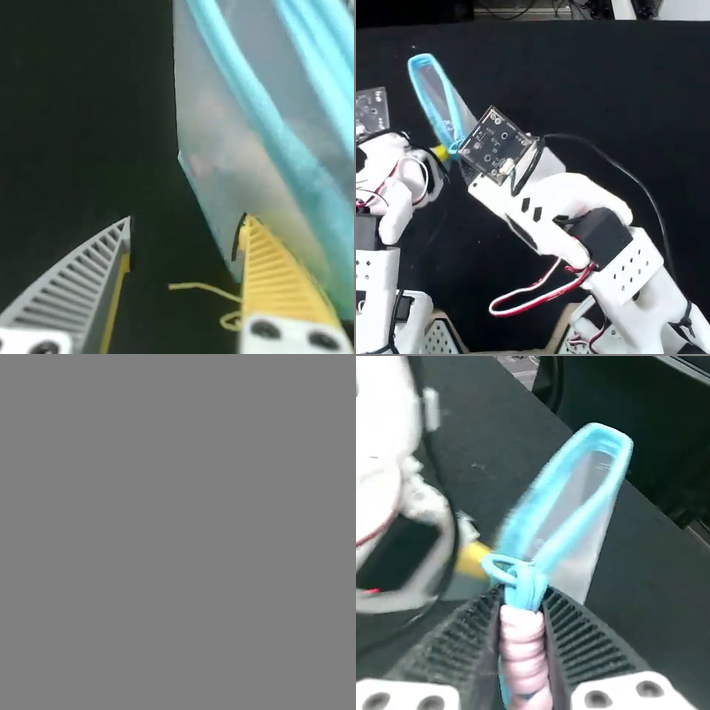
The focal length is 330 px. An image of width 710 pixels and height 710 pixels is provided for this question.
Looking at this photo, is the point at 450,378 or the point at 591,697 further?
the point at 450,378

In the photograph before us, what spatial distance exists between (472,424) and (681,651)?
0.403 metres

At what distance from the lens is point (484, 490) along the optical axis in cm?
42.4

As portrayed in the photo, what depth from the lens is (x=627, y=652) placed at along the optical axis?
90mm

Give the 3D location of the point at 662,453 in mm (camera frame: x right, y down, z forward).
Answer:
(260, -161, 653)

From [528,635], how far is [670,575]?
34.2cm

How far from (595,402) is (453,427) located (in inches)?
13.63

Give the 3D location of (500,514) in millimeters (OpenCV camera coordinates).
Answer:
(-39, -23, 409)

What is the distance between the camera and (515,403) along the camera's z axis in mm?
549

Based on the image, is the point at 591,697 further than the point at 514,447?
No

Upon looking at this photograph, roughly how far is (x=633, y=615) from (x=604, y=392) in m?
0.480

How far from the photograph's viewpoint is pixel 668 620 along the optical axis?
36.8 centimetres

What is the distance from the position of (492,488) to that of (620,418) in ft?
1.238

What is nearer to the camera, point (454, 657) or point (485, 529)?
point (454, 657)

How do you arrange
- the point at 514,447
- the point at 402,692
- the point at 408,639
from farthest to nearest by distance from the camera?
the point at 514,447, the point at 408,639, the point at 402,692

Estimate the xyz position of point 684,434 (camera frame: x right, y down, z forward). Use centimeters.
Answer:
(27.9, -18.2, 59.8)

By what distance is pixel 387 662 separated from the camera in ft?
0.927

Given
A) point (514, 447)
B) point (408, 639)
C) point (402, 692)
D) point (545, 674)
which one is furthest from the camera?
point (514, 447)

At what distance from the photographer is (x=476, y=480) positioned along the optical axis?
430 mm

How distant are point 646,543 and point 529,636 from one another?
351 mm

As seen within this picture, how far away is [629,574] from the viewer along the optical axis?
1.286 ft

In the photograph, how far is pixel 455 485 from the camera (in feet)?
1.368

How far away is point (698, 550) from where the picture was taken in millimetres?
443
